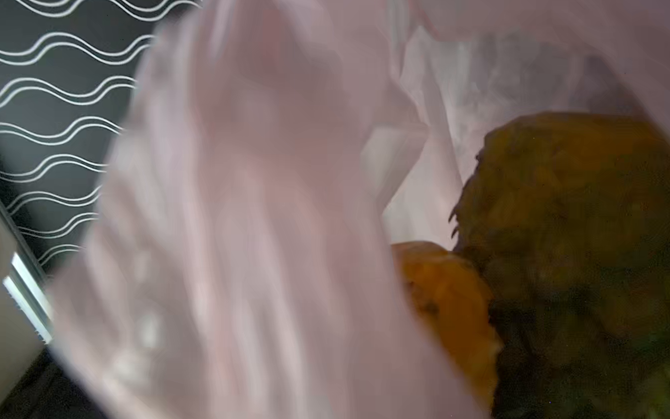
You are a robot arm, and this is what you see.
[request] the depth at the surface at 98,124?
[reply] It's about 0.411 m away.
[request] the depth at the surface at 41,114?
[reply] It's about 0.386 m away.
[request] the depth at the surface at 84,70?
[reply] It's about 0.379 m away.
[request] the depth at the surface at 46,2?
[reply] It's about 0.340 m away.
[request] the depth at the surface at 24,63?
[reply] It's about 0.358 m away.
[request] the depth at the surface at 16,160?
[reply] It's about 0.400 m away.
